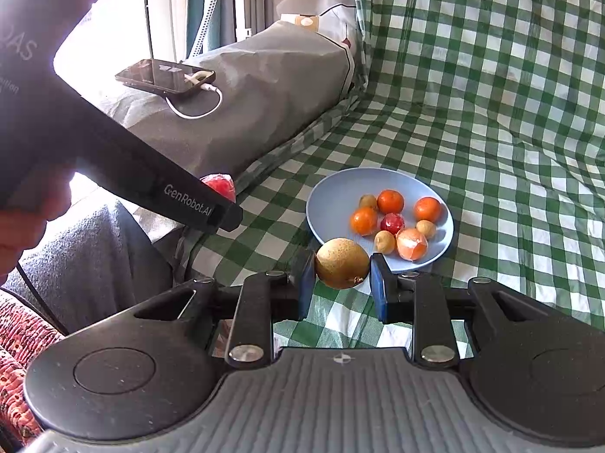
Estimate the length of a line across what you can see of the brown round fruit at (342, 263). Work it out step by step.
True size ≈ 2.2 cm
Edges: (342, 238), (342, 289)
Apparent size = 289 − 238 = 51 px
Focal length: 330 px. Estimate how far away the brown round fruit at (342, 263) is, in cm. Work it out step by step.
Distance from the camera = focal length × true size ÷ apparent size = 330 × 2.2 ÷ 51 = 14.2 cm
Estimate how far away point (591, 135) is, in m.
0.59
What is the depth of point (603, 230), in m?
0.43
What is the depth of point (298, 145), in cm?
56.3
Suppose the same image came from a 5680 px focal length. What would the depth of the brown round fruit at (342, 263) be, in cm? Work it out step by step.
Distance from the camera = focal length × true size ÷ apparent size = 5680 × 2.2 ÷ 51 = 245.0 cm
